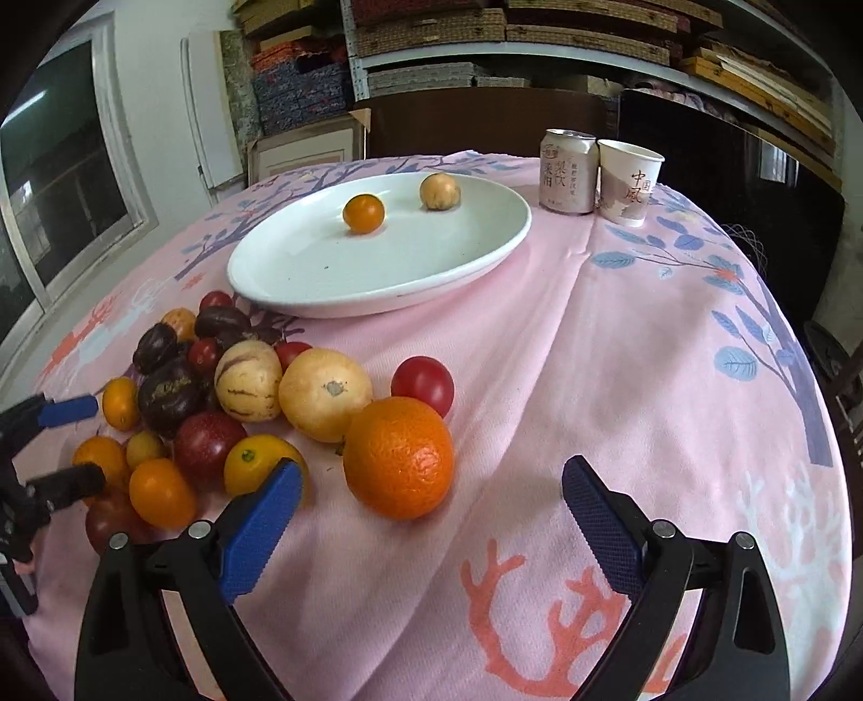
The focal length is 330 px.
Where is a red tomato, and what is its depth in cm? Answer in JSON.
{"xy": [420, 378], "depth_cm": 14.3}
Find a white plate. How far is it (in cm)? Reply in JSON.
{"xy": [301, 263], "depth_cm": 26.2}
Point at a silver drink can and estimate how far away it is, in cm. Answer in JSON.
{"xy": [567, 154], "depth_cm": 26.1}
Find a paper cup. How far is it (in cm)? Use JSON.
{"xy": [627, 169], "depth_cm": 23.7}
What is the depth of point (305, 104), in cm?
103.8
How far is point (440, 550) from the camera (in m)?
0.11
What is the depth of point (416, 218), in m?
0.30
